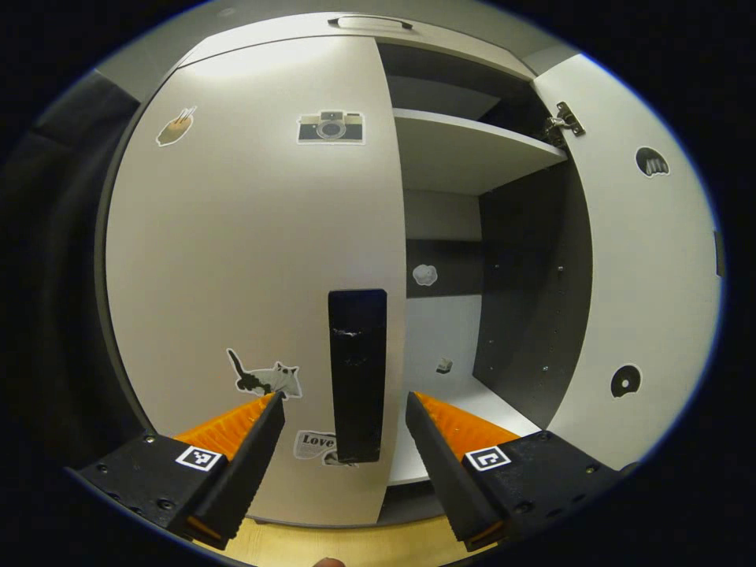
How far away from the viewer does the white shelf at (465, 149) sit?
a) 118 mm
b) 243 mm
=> b
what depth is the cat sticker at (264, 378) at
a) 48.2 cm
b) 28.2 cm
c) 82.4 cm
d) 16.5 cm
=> d
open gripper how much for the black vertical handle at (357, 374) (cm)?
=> 2.9 cm
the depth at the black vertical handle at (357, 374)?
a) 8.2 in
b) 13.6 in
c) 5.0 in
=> c
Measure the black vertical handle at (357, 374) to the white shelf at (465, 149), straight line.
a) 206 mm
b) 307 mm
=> b
